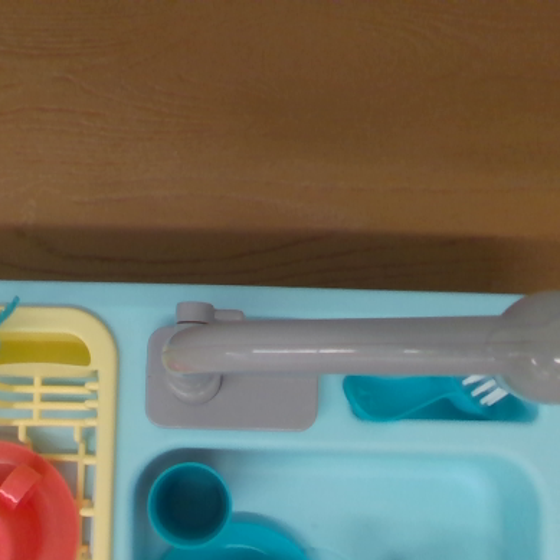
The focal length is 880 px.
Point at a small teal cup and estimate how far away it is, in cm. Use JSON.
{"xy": [190, 504], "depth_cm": 48.3}
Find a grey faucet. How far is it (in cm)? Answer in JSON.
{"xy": [387, 353], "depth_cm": 25.9}
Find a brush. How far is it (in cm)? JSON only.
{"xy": [481, 389], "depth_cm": 44.9}
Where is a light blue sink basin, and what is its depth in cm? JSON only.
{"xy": [488, 504], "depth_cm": 49.2}
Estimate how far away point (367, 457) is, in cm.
48.8
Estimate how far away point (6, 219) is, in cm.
55.3
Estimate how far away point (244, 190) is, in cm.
55.4
